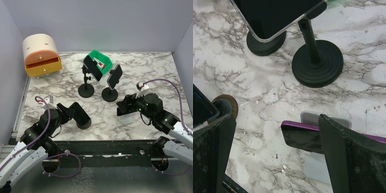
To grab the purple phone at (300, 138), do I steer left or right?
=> Right
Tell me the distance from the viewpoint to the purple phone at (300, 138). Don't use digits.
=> Twenty-four centimetres
